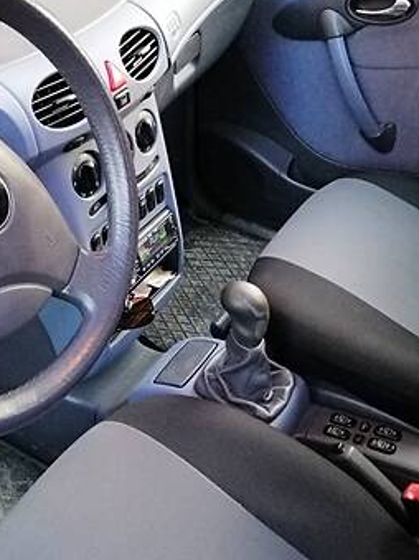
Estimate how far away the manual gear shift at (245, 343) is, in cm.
92.7
